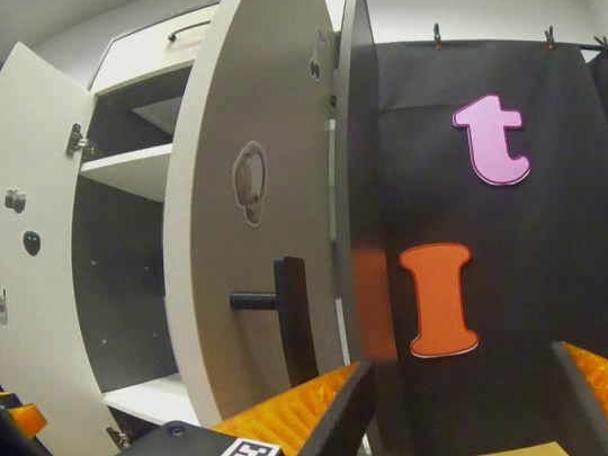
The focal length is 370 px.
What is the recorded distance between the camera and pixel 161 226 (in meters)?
0.849

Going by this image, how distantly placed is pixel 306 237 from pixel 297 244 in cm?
2.9

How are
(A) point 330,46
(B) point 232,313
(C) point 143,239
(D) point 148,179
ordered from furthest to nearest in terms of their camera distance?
(C) point 143,239 > (D) point 148,179 > (A) point 330,46 > (B) point 232,313

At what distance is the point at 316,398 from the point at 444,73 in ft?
3.432

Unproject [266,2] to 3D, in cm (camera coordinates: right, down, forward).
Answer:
(-4.6, -17.7, 21.7)

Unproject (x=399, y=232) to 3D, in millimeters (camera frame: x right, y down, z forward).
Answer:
(229, 13, 848)

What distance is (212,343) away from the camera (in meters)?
0.157

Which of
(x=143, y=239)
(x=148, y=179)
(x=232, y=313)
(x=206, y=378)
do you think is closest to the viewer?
(x=206, y=378)

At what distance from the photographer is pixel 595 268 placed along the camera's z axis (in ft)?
2.182

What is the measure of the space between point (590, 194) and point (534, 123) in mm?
279

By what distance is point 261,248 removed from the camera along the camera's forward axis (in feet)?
0.746

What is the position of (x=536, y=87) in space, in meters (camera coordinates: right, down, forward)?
(0.646, -0.479, 0.813)

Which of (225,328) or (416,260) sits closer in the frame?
(225,328)

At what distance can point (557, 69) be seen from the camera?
801 millimetres

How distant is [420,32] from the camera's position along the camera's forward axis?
1.456 metres

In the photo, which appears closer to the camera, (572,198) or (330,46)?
(330,46)

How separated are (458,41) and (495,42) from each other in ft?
0.410

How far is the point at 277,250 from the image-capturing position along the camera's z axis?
0.252m

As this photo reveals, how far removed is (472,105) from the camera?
33.57 inches

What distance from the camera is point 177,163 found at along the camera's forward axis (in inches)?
6.46

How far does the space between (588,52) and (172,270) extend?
1385mm

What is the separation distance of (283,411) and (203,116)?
0.146 meters
